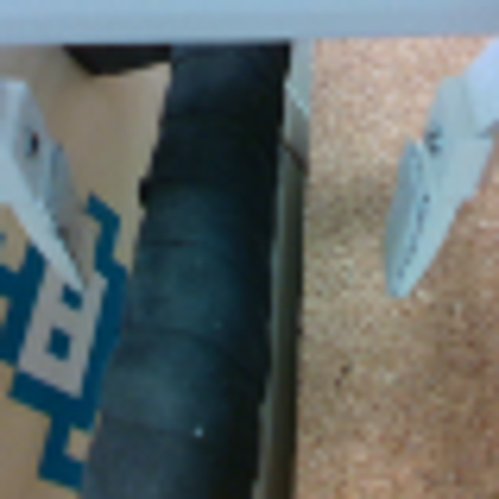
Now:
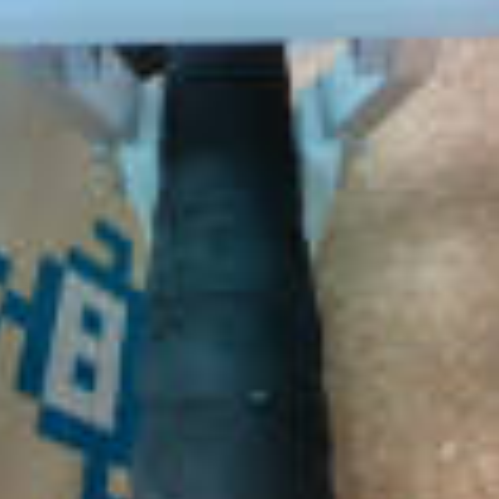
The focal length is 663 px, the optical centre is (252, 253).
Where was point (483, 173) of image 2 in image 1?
out of view
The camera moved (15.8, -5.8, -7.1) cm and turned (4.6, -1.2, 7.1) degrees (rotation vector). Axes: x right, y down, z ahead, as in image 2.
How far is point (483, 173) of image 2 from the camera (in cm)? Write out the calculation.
In image 1: out of view, so can't triangulate
Estimated depth ≈ 27.3 cm
